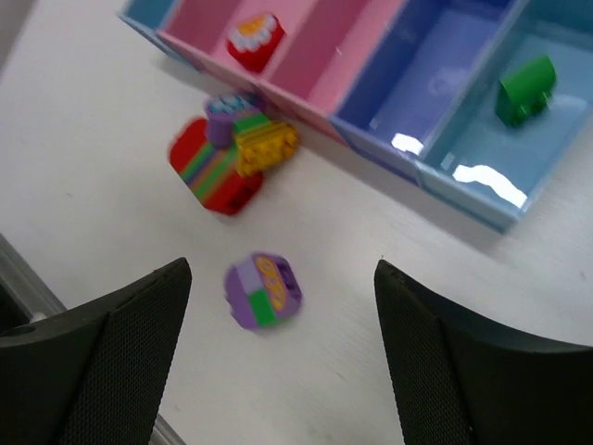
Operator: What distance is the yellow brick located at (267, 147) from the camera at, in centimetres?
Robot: 33.0
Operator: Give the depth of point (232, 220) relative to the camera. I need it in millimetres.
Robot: 387
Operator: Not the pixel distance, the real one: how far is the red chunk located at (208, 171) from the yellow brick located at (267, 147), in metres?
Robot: 0.076
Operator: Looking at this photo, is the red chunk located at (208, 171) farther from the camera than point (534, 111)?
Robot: yep
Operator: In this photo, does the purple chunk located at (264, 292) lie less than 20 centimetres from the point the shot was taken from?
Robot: nope
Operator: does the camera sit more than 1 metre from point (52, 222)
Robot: nope
